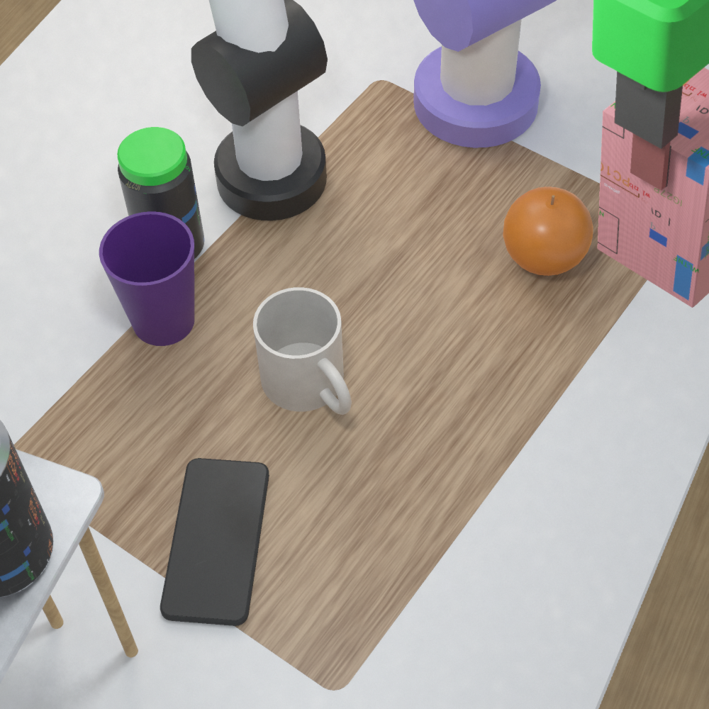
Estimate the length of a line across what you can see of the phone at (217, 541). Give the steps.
True size: about 6.9 cm
Endpoints: (173, 535), (258, 548)
Apparent size = sqrt((258 - 173)^2 + (548 - 535)^2) = 86 px
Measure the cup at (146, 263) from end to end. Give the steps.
True size: about 11.8 cm
Endpoints: (146, 212), (147, 343)
Apparent size = sqrt((147 - 146)^2 + (343 - 212)^2) = 131 px
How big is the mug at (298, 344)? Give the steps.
True size: about 10.5 cm
Endpoints: (292, 288), (307, 410)
Apparent size = sqrt((307 - 292)^2 + (410 - 288)^2) = 123 px
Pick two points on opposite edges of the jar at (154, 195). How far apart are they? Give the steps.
True size: about 6.1 cm
Endpoints: (125, 201), (195, 188)
Apparent size = sqrt((195 - 125)^2 + (201 - 188)^2) = 71 px
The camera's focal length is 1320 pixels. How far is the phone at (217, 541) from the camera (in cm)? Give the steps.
Distance = focal length * true size / apparent size = 1320 * 6.9 / 86 = 105.9 cm
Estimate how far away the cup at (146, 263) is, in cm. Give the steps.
Distance = focal length * true size / apparent size = 1320 * 11.8 / 131 = 118.9 cm
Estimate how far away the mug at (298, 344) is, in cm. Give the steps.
Distance = focal length * true size / apparent size = 1320 * 10.5 / 123 = 112.7 cm
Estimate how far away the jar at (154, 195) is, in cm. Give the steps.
Distance = focal length * true size / apparent size = 1320 * 6.1 / 71 = 113.4 cm
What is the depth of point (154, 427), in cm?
111.6
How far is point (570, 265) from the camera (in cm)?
116.6
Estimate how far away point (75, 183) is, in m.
1.277
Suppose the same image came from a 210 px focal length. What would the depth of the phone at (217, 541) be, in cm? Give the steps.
Distance = focal length * true size / apparent size = 210 * 6.9 / 86 = 16.8 cm
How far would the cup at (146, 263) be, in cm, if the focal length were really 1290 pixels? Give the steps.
Distance = focal length * true size / apparent size = 1290 * 11.8 / 131 = 116.2 cm
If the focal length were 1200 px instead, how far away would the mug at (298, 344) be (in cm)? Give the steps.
Distance = focal length * true size / apparent size = 1200 * 10.5 / 123 = 102.4 cm
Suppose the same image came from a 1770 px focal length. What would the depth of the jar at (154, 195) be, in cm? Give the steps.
Distance = focal length * true size / apparent size = 1770 * 6.1 / 71 = 152.1 cm
